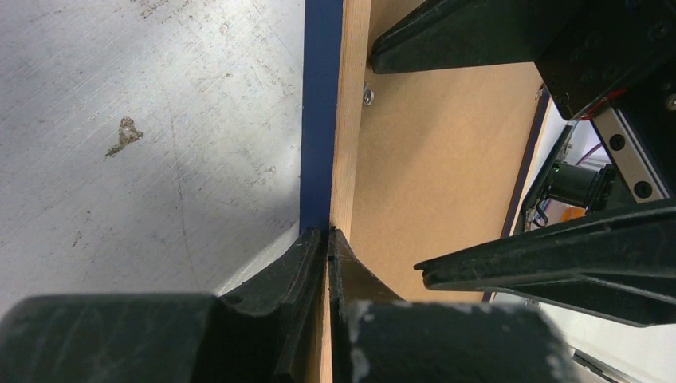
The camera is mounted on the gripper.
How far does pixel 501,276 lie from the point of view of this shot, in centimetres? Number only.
9.3
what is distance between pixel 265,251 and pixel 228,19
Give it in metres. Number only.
0.090
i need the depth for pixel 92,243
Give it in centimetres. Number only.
9.8
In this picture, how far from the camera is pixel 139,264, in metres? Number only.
0.110
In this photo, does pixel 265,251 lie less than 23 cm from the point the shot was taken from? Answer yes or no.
Yes.
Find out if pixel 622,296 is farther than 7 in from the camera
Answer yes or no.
No.
